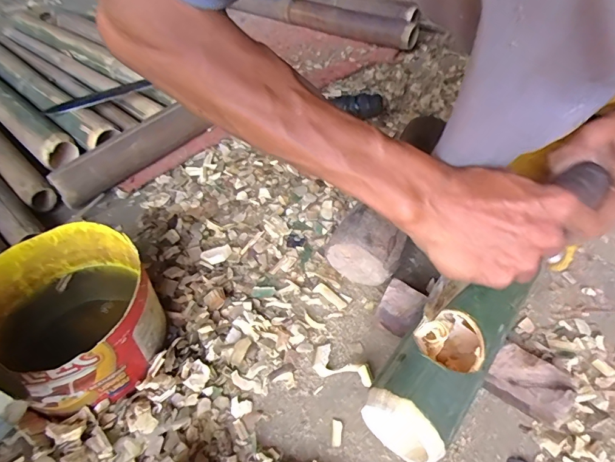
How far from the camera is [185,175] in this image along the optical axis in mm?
564

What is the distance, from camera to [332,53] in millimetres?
782

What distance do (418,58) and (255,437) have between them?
70.4 cm

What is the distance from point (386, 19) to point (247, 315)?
603 mm

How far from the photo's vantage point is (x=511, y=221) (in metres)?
0.27

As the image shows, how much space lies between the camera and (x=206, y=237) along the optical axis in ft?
1.62

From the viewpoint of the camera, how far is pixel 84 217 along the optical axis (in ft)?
1.72

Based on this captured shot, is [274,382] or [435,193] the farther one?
[274,382]

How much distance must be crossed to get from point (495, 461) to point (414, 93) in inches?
21.59

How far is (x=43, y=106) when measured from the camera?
0.67 m

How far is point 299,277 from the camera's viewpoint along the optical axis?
456 millimetres

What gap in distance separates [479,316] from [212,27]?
0.28 m

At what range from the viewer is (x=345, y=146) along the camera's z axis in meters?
0.26

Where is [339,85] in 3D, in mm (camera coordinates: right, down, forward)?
(53, -250, 710)

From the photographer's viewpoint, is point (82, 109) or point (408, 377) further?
point (82, 109)

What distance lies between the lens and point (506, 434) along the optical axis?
352 millimetres

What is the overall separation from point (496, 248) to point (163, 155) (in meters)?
0.46

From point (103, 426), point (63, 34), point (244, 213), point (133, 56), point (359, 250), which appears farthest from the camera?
point (63, 34)

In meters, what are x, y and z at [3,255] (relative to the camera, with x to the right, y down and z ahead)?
(-0.279, 0.023, 0.358)

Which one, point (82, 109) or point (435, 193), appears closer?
point (435, 193)

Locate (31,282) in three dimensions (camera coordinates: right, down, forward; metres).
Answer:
(-0.276, 0.052, 0.391)

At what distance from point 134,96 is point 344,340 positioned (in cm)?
48.4

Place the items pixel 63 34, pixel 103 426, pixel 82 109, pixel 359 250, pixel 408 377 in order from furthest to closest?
pixel 63 34
pixel 82 109
pixel 359 250
pixel 103 426
pixel 408 377
